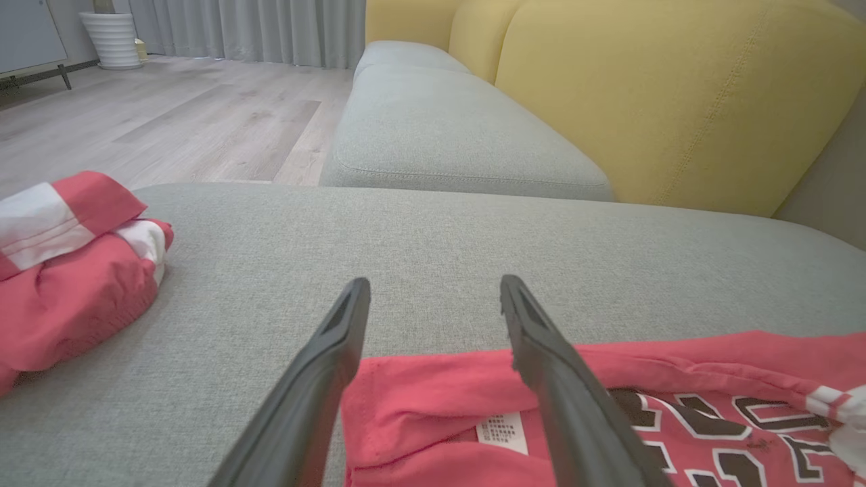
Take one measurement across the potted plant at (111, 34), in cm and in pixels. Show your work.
Physical span: about 30.4 cm
Opposite edges: (90, 39), (134, 29)
Span in pixels = sqrt((134 - 90)^2 + (39 - 29)^2) = 45 px
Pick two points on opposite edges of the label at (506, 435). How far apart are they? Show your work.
Physical span: about 2.5 cm
Opposite edges: (478, 440), (524, 432)
Span in pixels = sqrt((524 - 478)^2 + (440 - 432)^2) = 47 px
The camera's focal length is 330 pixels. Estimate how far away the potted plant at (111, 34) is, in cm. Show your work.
Distance = focal length * physical span / span in pixels = 330 * 30.4 / 45 = 222.9 cm
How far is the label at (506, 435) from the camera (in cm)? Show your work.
Distance = focal length * physical span / span in pixels = 330 * 2.5 / 47 = 17.6 cm
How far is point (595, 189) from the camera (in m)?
0.624
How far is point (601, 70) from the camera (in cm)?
75.3
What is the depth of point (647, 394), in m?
0.185
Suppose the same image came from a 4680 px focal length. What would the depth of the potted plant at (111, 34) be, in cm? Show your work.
Distance = focal length * physical span / span in pixels = 4680 * 30.4 / 45 = 3161.6 cm
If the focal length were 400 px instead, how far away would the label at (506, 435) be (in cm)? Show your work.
Distance = focal length * physical span / span in pixels = 400 * 2.5 / 47 = 21.3 cm
